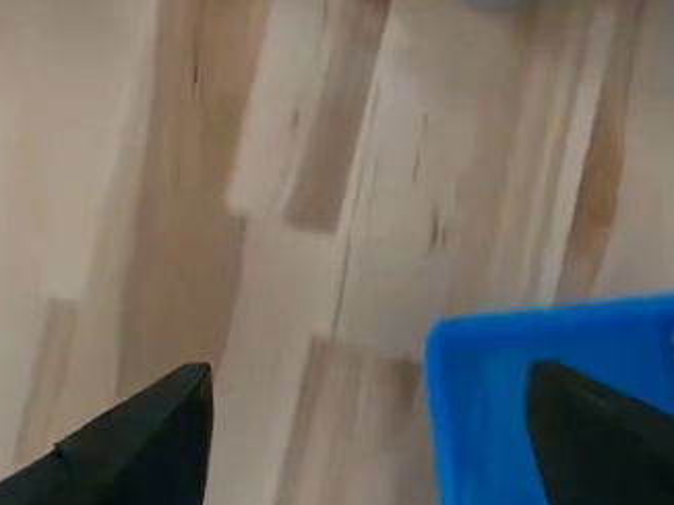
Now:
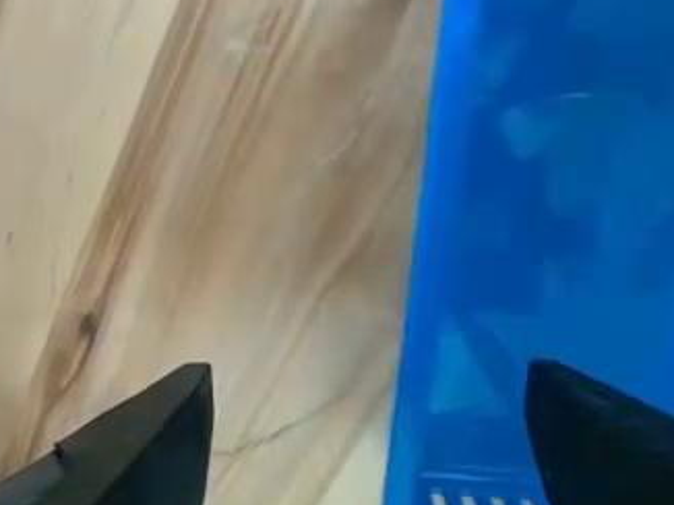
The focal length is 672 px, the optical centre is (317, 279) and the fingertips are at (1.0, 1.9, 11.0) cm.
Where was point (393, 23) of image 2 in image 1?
[408, 410]
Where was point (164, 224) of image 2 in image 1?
out of view
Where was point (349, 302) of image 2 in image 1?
out of view
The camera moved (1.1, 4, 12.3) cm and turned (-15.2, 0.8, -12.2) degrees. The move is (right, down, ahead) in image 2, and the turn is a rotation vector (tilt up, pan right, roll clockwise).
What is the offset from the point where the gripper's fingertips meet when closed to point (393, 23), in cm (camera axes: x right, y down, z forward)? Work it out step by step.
Match in image 1: (408, 410)
Lens distortion: small
Without the rotation = (408, 410) rotated by (15.2, -0.8, 12.2) degrees = (386, 246)
Disparity in y = 246 - 23 = 223 px
Pixels from centre = 246 - 279 = -33 px
Depth = (focal length × move down - pixels from centre × move ahead) / disparity = (672 × 4 - (-33) × 12.3) / 223 = (2688 - (-405.9)) / 223 = 3093.9 / 223 = 13.9 cm
Right of the camera = (x - centre x) × depth / focal length = (393 - 317) × 13.9 / 672 = 1.6 cm
Down from the camera = (y - centre y) × depth / focal length = (23 - 279) × 13.9 / 672 = -5.3 cm
From the fingertips = (right, down, depth) - fingertips = (1.6, -5.3, 13.9) - (1.0, 1.9, 11.0) = (0.6, -7.2, 2.9) cm
Is that point where the fingertips would close? no
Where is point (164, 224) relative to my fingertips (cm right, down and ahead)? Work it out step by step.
Match in image 1: out of view, so can't triangulate
Depth by eye ≈ 14.9 cm
Right of the camera = (x - centre x) × depth / focal length = (164 - 317) × 14.9 / 672 = -3.4 cm
Down from the camera = (y - centre y) × depth / focal length = (224 - 279) × 14.9 / 672 = -1.2 cm
From the fingertips = (right, down, depth) - fingertips = (-3.4, -1.2, 14.9) - (1.0, 1.9, 11.0) = (-4.4, -3.1, 3.9) cm
Is that point where the fingertips would close? no
